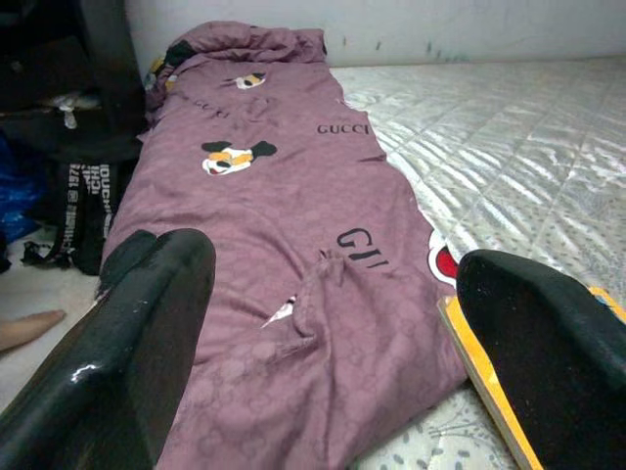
pixel x=239, y=291 camera depth ... 0.388 m
real distance pixel x=343, y=100 to pixel x=564, y=257 ... 0.636 m
depth to pixel x=472, y=176 ... 0.652 m
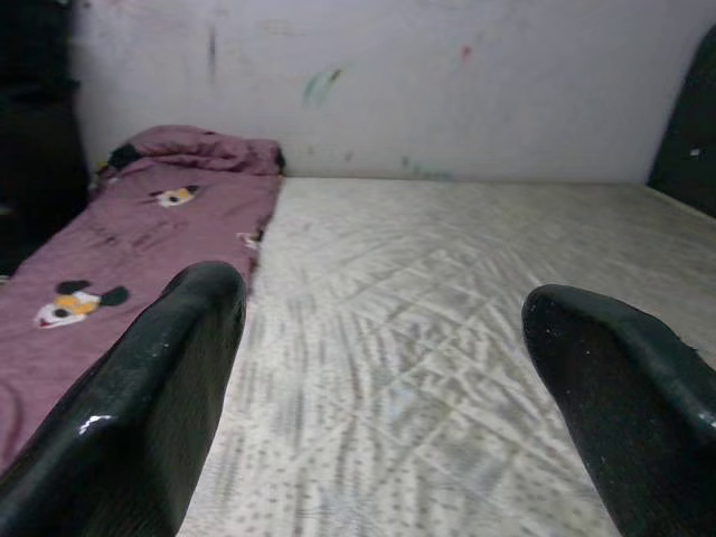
pixel x=417, y=326 camera depth ... 0.760 m
real distance pixel x=415, y=349 to pixel x=417, y=326 ... 0.064 m
depth to pixel x=273, y=503 ... 0.473 m
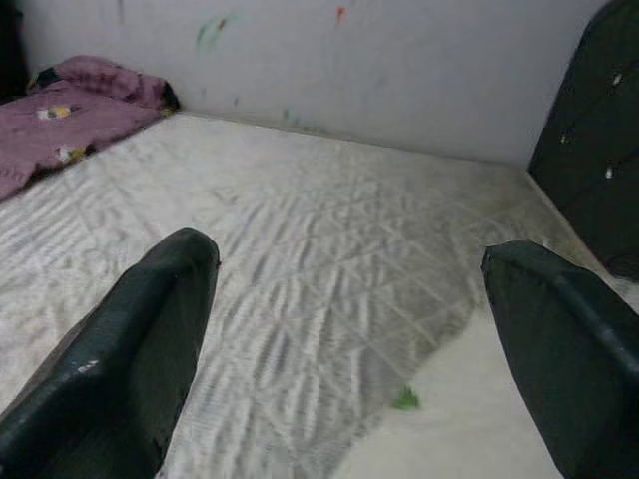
pixel x=211, y=431 camera depth ... 0.477 m
real distance pixel x=216, y=23 to pixel x=37, y=90 ... 0.664 m
depth to pixel x=336, y=25 ... 1.259 m
